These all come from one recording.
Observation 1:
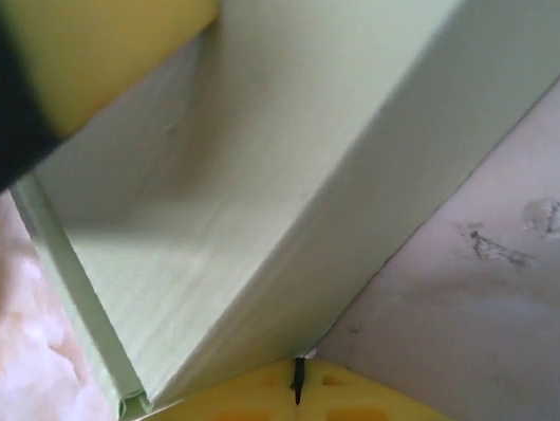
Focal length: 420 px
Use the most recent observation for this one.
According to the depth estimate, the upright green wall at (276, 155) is fifty-seven millimetres from the camera.
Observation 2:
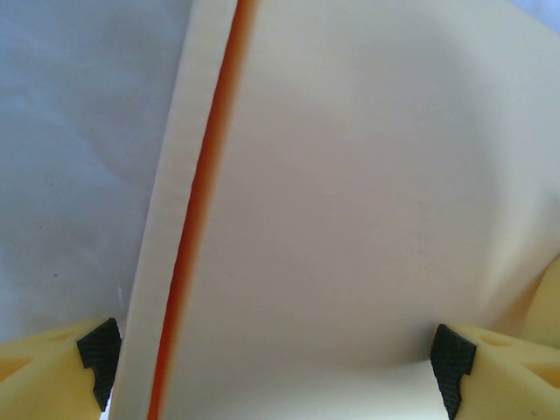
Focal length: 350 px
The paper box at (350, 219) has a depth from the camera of one hundred five millimetres.
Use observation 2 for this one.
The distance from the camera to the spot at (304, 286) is one hundred four millimetres.
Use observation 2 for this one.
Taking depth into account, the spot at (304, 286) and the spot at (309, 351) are twenty-two millimetres apart.
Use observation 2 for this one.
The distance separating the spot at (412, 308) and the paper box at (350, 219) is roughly thirty-nine millimetres.
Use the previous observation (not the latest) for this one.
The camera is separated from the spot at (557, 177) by sixty-eight millimetres.
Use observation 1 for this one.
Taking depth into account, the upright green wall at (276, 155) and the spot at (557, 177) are forty-nine millimetres apart.
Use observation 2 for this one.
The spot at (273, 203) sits ninety-nine millimetres from the camera.
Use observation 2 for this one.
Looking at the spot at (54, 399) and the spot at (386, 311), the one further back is the spot at (386, 311).
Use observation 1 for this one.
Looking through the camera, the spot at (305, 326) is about eighty-four millimetres away.
